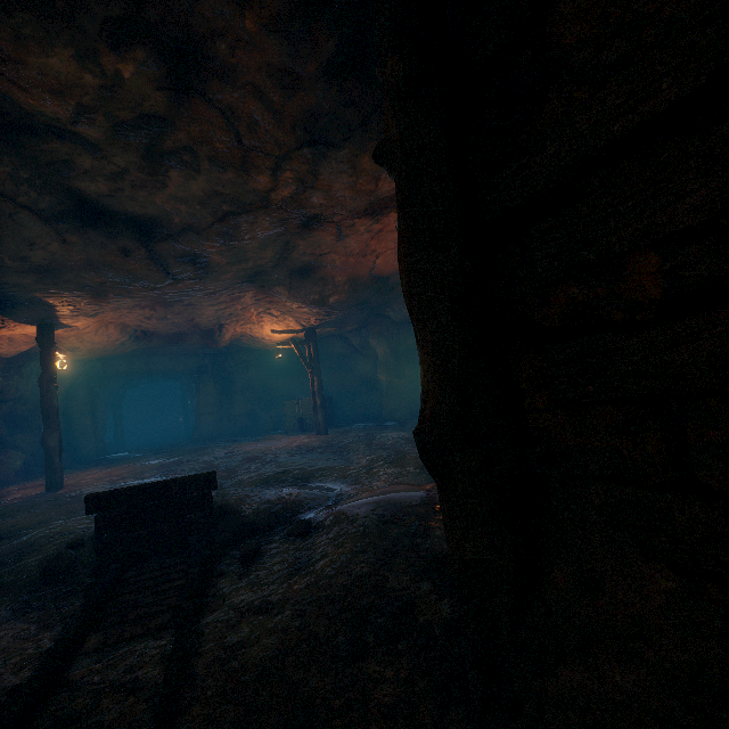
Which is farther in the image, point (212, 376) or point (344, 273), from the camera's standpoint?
point (212, 376)

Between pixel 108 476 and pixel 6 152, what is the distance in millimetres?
9642

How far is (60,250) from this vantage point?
6406 millimetres

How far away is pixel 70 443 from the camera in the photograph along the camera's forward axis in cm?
1870

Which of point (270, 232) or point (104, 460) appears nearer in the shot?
point (270, 232)

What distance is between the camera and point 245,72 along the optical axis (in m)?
3.84

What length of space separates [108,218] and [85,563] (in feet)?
17.2

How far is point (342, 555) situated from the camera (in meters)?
3.06

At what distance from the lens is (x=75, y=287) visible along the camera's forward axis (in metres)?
7.95

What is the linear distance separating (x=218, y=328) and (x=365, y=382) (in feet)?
30.3

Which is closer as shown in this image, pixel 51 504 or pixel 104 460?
pixel 51 504

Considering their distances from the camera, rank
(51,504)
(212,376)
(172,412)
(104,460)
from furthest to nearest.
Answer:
(172,412) > (212,376) > (104,460) > (51,504)

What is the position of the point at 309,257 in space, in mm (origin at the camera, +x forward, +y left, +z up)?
(8945, 1356, 2614)

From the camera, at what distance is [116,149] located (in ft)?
15.5

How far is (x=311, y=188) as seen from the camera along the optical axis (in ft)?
19.4

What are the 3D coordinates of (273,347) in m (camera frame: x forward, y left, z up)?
(18.56, 4.61, 0.84)

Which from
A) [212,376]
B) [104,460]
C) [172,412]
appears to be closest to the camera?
[104,460]

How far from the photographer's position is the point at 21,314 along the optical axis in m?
10.1

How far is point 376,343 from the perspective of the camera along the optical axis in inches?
731

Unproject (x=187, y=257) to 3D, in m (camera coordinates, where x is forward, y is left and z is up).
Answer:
(7.65, 3.72, 2.24)

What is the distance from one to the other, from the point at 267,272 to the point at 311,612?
8716mm

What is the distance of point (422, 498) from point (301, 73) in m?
5.07

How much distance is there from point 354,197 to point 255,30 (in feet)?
9.79
